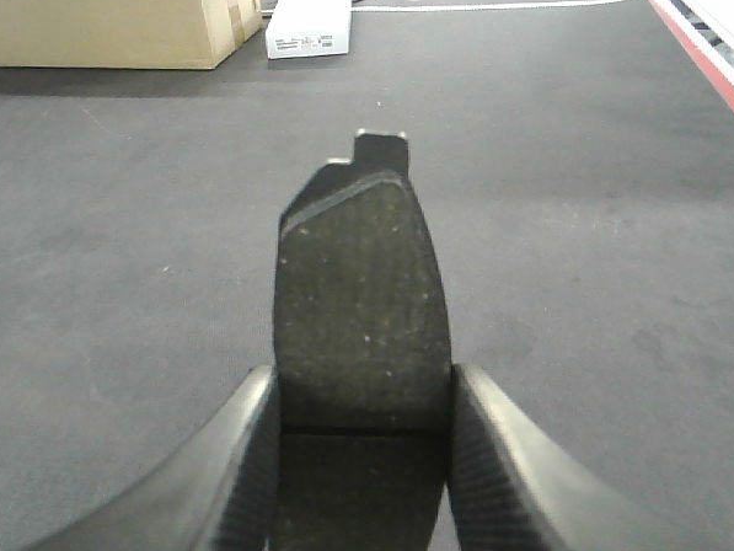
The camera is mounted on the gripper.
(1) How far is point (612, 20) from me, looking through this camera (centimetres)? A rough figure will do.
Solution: 107 centimetres.
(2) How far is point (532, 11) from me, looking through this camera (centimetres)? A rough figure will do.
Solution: 114 centimetres.
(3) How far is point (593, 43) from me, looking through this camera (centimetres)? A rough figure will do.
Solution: 99 centimetres.
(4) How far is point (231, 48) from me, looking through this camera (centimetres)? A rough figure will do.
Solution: 106 centimetres.
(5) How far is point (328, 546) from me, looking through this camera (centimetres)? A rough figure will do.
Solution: 13 centimetres.
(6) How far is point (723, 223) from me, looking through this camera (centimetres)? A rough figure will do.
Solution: 57 centimetres.
